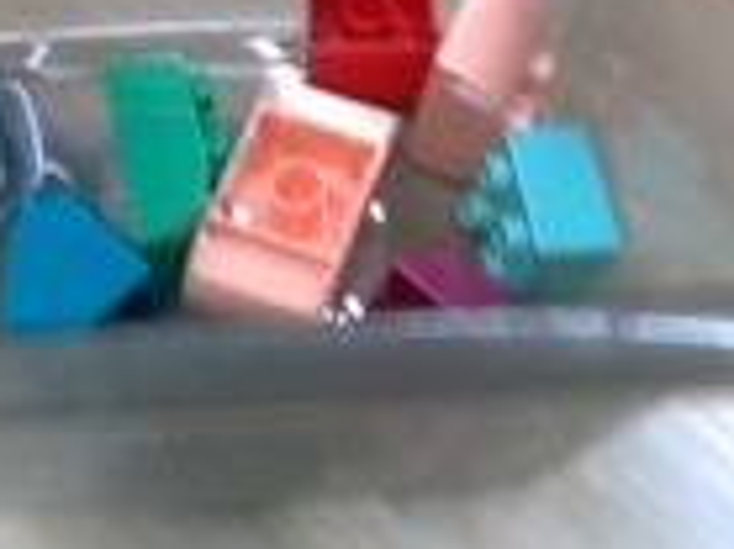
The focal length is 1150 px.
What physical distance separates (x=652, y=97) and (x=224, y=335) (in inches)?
5.29

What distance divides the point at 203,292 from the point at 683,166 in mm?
103

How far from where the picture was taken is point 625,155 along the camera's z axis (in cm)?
25.1

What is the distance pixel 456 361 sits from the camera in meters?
0.14

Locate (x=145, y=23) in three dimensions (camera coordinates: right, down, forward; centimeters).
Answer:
(-6.1, -6.8, 30.4)

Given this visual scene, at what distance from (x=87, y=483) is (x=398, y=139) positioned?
4.44 inches

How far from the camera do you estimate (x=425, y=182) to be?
0.29 metres

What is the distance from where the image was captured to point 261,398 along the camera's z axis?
0.442ft

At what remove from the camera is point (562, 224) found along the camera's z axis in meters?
0.25

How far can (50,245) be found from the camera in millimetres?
240

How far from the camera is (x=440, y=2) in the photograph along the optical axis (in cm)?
30.9

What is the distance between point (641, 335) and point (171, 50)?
194mm

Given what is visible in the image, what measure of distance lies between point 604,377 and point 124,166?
14.0cm

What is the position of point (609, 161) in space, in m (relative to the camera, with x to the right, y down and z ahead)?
(0.053, -0.026, 0.258)

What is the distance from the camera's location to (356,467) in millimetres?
262

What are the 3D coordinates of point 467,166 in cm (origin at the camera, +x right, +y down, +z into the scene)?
(2.4, -2.7, 28.0)

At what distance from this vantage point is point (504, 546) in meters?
0.26
